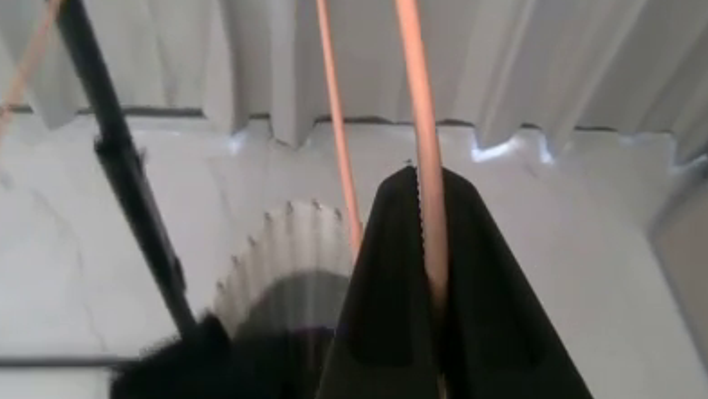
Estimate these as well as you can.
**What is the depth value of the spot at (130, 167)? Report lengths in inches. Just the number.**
19.3

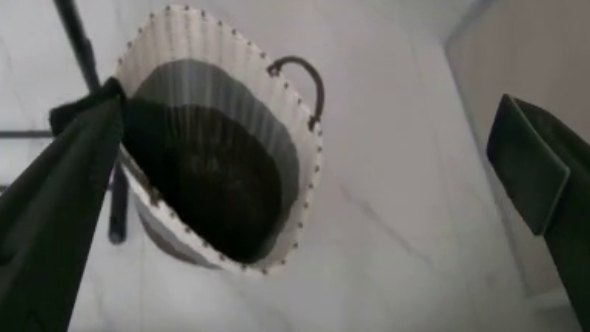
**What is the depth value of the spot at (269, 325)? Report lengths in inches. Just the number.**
46.7

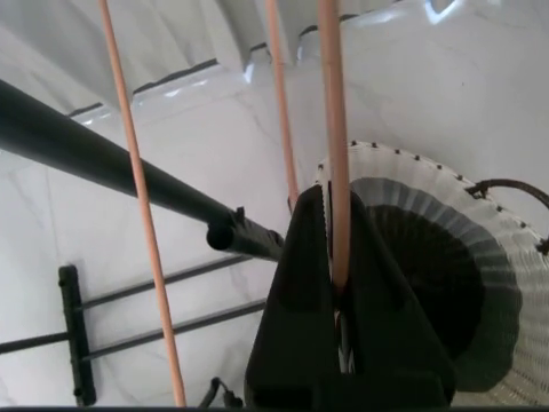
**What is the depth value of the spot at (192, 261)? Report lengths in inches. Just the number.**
43.4

